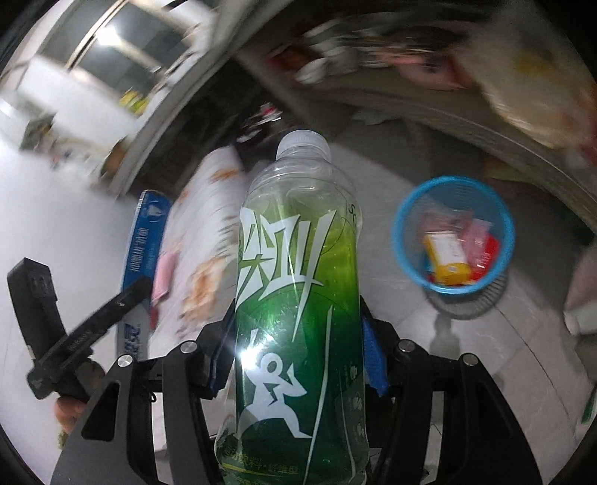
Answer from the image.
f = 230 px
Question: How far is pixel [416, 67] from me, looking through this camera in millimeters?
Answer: ~268mm

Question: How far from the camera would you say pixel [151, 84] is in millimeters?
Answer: ~1125mm

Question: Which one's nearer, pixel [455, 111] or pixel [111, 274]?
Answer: Pixel [455, 111]

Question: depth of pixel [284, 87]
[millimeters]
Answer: ~824mm

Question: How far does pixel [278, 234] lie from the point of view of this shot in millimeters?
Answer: ~97mm

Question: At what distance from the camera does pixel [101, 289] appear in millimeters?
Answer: ~610mm

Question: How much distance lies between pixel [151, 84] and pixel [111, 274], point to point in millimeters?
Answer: ~1415mm

